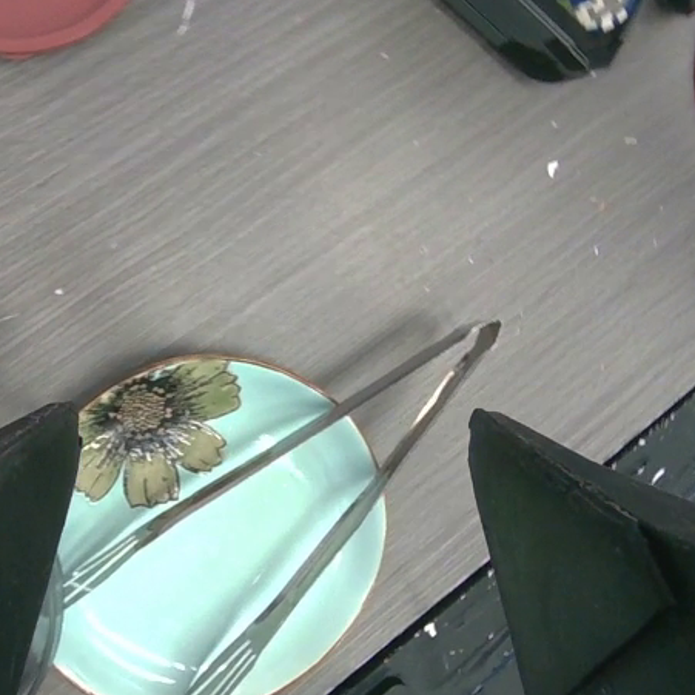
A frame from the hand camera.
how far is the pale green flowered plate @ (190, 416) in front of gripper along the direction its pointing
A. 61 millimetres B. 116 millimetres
B
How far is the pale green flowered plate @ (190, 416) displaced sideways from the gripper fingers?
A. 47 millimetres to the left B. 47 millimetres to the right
A
